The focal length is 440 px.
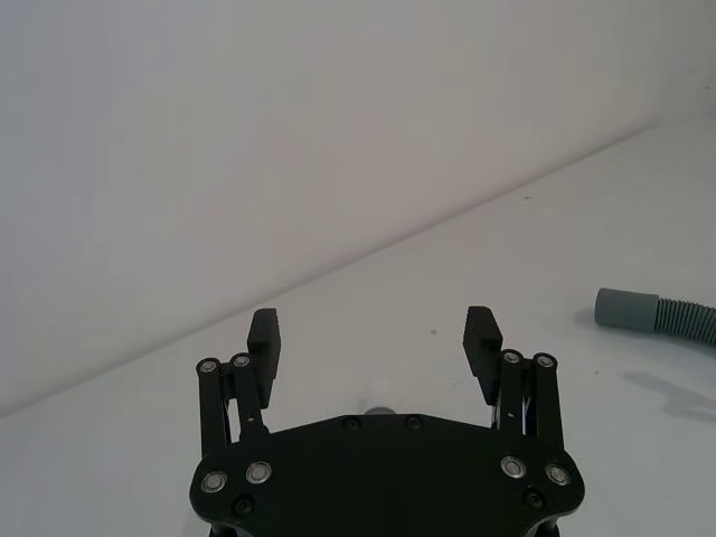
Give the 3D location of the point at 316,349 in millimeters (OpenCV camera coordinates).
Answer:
(-38, 73, 408)

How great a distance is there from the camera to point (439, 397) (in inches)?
13.27

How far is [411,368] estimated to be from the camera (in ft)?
1.207

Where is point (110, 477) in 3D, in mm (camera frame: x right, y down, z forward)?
(-189, 159, 335)

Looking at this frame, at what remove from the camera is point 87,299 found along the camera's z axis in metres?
0.390

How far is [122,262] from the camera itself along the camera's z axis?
0.387 m

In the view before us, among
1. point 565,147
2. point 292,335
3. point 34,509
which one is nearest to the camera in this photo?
point 34,509

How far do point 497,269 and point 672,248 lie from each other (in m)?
0.160

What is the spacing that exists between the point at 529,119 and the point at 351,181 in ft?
0.872

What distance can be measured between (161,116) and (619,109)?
1.979ft

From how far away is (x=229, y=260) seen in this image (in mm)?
434

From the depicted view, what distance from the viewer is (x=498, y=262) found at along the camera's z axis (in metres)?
0.465

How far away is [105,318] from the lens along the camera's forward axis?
1.333ft

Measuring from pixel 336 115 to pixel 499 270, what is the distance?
0.755 feet

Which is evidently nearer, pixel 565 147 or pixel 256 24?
pixel 256 24

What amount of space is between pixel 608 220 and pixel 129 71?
1.583 ft

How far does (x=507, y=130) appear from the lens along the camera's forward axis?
564 millimetres

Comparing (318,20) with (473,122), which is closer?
(318,20)

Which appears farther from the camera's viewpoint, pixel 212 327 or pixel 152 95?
pixel 212 327

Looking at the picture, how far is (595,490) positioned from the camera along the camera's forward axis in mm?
253

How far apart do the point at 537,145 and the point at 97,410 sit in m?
0.598

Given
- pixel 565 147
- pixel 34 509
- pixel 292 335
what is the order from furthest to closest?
pixel 565 147
pixel 292 335
pixel 34 509

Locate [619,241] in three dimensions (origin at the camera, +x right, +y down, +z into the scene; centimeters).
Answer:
(26.7, -3.0, 44.6)
